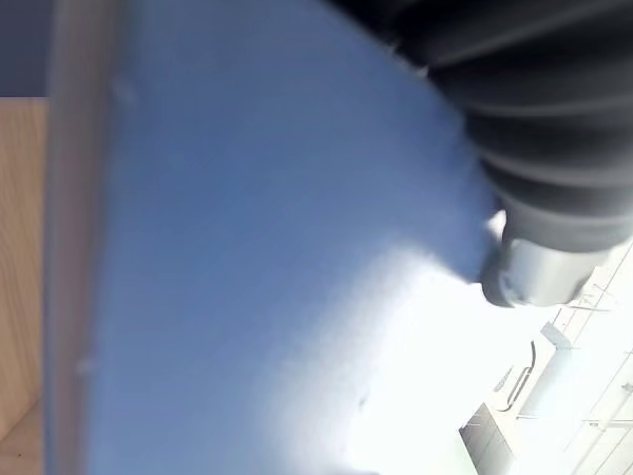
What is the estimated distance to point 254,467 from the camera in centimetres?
9.2

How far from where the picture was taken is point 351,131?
0.066 meters

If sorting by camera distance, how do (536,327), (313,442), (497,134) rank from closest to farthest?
(497,134), (313,442), (536,327)

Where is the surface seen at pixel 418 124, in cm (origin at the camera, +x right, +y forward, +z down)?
(2.2, 7.1, -2.4)

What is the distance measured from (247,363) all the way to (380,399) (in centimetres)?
5.1

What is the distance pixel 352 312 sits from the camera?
0.277 ft

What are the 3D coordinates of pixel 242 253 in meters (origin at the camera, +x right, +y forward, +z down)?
(-0.015, 0.066, 0.003)

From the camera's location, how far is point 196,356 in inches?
2.77

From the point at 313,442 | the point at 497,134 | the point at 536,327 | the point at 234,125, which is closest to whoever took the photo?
the point at 234,125

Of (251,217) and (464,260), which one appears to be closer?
(251,217)

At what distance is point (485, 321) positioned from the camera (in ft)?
0.371

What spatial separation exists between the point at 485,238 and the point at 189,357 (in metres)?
0.085

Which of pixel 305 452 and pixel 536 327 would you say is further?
pixel 536 327

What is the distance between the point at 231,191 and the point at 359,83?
3.1cm

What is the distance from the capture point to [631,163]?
0.187ft

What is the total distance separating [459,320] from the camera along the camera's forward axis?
0.106 metres

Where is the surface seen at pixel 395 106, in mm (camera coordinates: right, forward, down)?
(16, 67, -26)

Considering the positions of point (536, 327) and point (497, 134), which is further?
point (536, 327)

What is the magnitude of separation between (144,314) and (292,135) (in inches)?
1.70

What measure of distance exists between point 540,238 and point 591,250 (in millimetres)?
12

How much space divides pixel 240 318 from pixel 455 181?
61 millimetres

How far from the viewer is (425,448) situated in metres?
0.130

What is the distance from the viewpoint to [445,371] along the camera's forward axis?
11.5 centimetres
